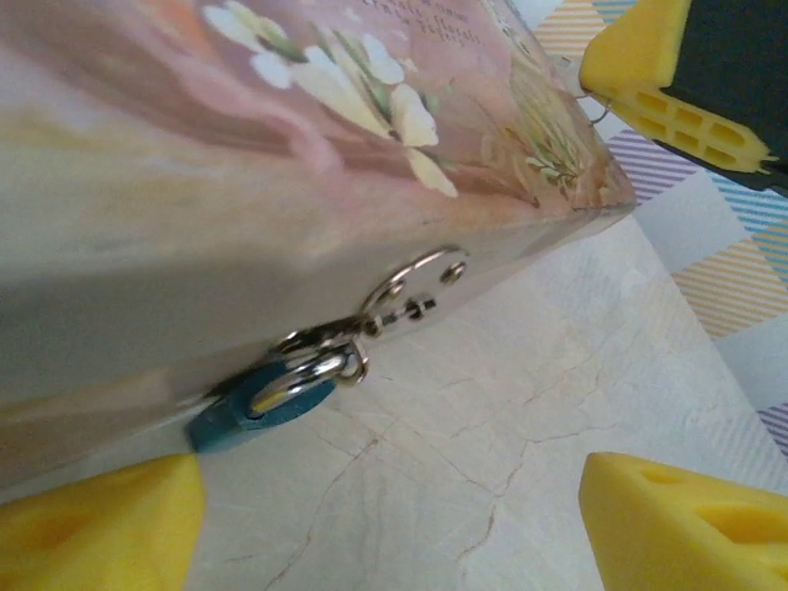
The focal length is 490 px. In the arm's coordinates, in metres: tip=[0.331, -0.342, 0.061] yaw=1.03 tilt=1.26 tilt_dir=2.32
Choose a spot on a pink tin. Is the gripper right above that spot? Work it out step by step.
Pink tin: at (245, 148)
Where the gripper would land: (279, 525)
Offset right in the image ~ -0.052 m
Offset up in the image ~ 0.025 m
Image right, in the arm's axes = (cos(yaw), sin(yaw)) = (cos(1.03), sin(1.03)) = (0.515, 0.857)
Image up, in the arm's axes = (-sin(yaw), cos(yaw)) = (-0.857, 0.515)
Move = offset right * image right + offset up * image up = -0.052 * (0.515, 0.857) + 0.025 * (-0.857, 0.515) = (-0.048, -0.032) m
Goal = tip + move = (0.331, -0.342) + (-0.048, -0.032) = (0.283, -0.374) m
Length of the move = sqrt((-0.048)**2 + (-0.032)**2) = 0.058 m
Lined up (within 0.02 m)? 0.058 >= 0.02, so no
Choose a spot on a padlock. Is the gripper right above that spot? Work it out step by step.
Padlock: at (264, 404)
Where the gripper would land: (279, 525)
Offset right in the image ~ -0.025 m
Offset up in the image ~ 0.012 m
Image right, in the arm's axes = (cos(yaw), sin(yaw)) = (cos(1.03), sin(1.03)) = (0.515, 0.857)
Image up, in the arm's axes = (-sin(yaw), cos(yaw)) = (-0.857, 0.515)
Move = offset right * image right + offset up * image up = -0.025 * (0.515, 0.857) + 0.012 * (-0.857, 0.515) = (-0.023, -0.015) m
Goal = tip + move = (0.331, -0.342) + (-0.023, -0.015) = (0.308, -0.357) m
Length of the move = sqrt((-0.023)**2 + (-0.015)**2) = 0.027 m
Lined up (within 0.02 m)? 0.027 >= 0.02, so no
